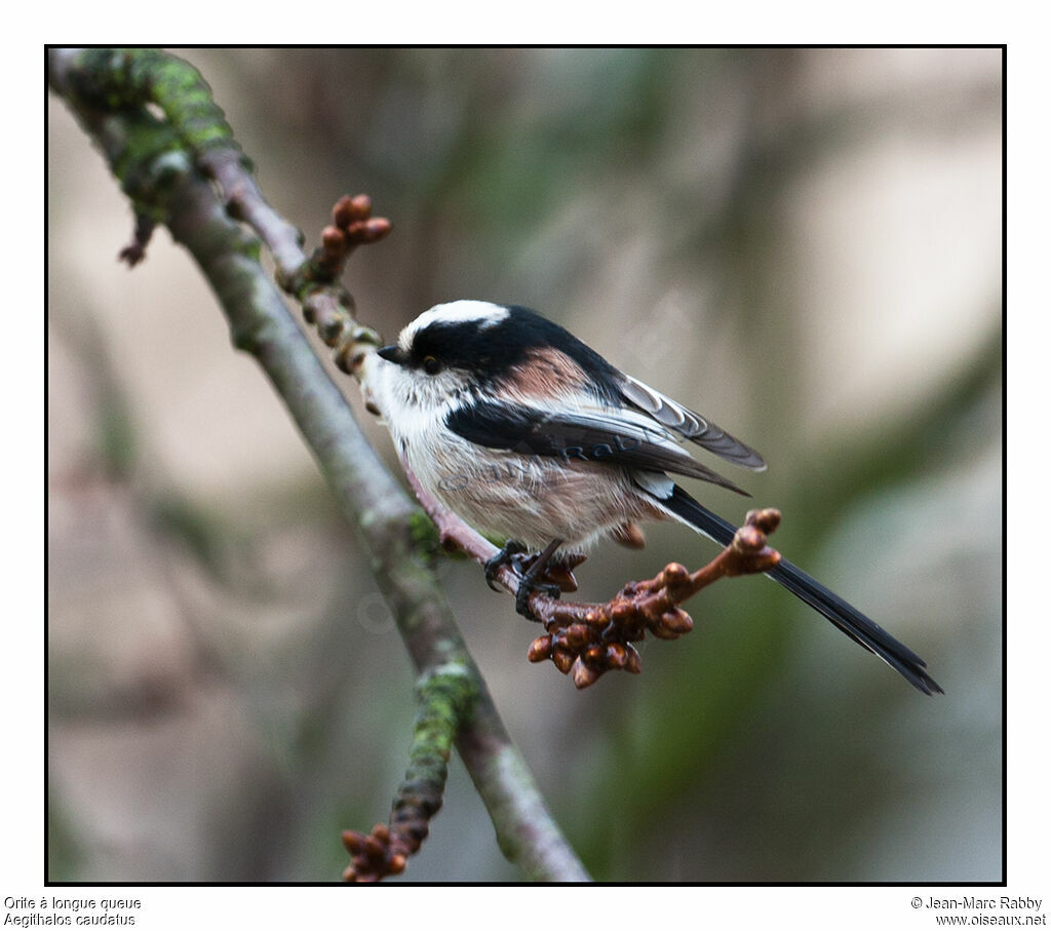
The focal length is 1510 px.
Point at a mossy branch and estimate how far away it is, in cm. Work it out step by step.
Position in the image: (200, 219)
Endpoints: (124, 54), (566, 881)
Size in the image = sqrt((566 - 124)**2 + (881 - 54)**2) = 938 px
Actual size ~ 20.4 cm
Distance = focal length * actual size / size in the image = 1510 * 20.4 / 938 = 32.8 cm
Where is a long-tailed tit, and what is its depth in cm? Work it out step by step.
Position in the image: (562, 443)
Endpoints: (386, 347), (936, 683)
Size in the image = sqrt((936 - 386)**2 + (683 - 347)**2) = 645 px
Actual size ~ 13.1 cm
Distance = focal length * actual size / size in the image = 1510 * 13.1 / 645 = 30.7 cm
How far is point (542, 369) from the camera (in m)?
0.307
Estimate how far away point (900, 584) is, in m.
0.389
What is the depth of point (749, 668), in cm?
37.4
